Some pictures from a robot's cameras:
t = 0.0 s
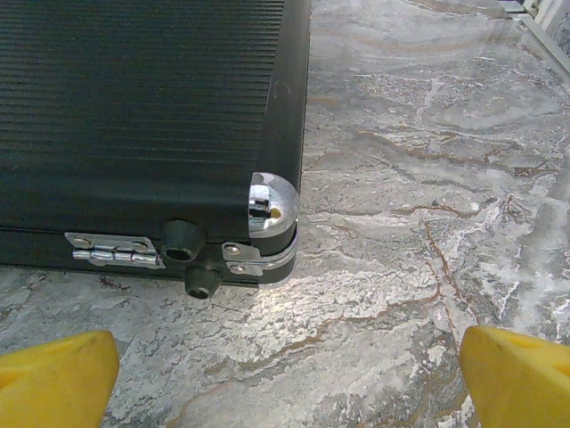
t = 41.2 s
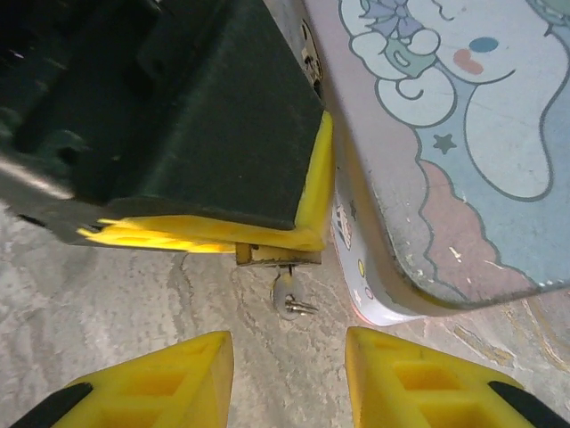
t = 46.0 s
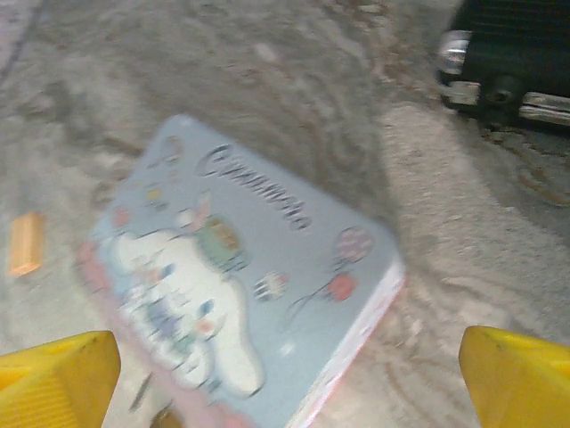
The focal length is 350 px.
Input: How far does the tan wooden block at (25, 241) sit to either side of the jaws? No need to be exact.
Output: 27 cm left
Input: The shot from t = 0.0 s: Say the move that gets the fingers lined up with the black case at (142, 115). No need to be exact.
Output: 5 cm left, then 5 cm up
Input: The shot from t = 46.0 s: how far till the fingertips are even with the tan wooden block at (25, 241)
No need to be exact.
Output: 24 cm
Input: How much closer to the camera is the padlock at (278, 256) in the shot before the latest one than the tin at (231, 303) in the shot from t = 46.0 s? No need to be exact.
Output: 7 cm
